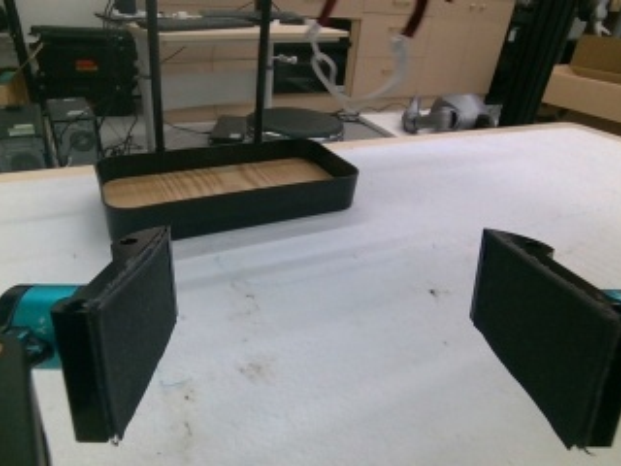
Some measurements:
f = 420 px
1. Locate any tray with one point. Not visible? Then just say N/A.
222,208
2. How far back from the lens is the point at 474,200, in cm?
42.0 cm
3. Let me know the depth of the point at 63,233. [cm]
29.4 cm
